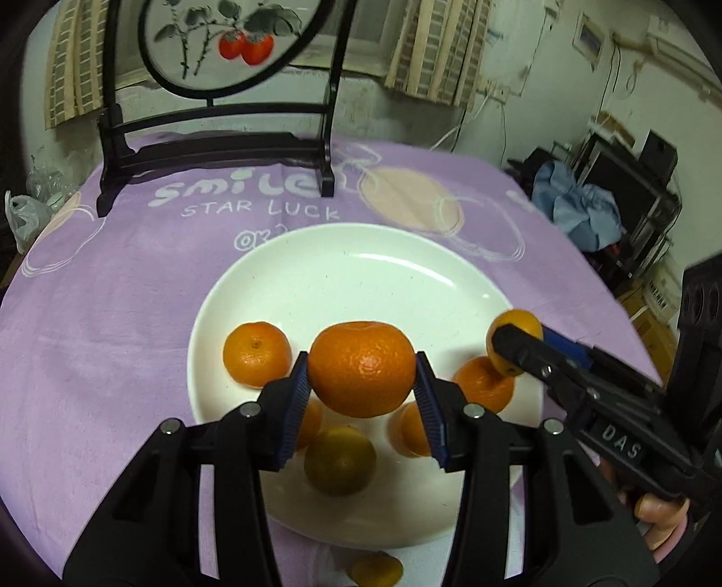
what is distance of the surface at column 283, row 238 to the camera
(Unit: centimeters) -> about 22.7cm
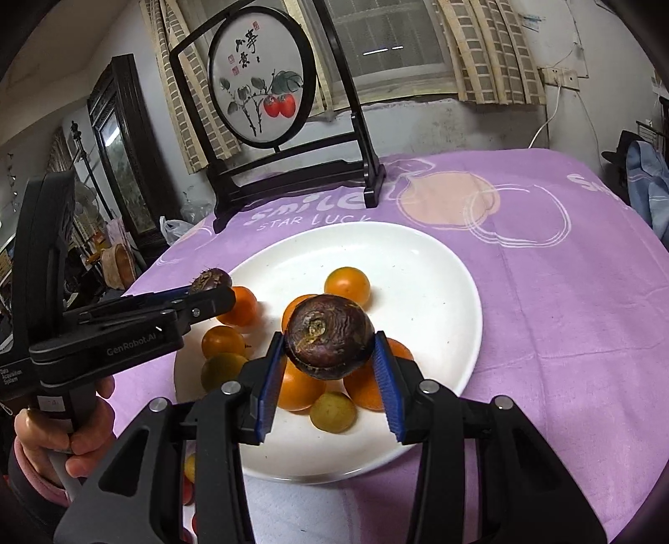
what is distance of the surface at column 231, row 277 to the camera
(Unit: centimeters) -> about 27.5cm
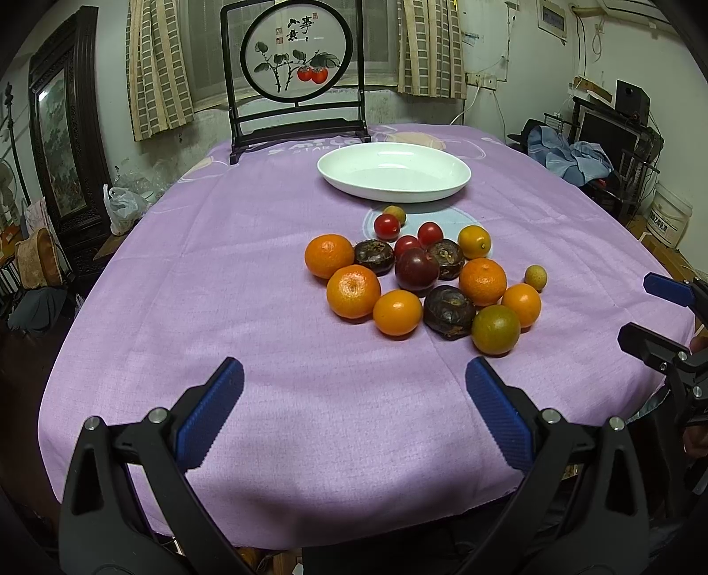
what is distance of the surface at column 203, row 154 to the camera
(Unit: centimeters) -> about 112.5cm
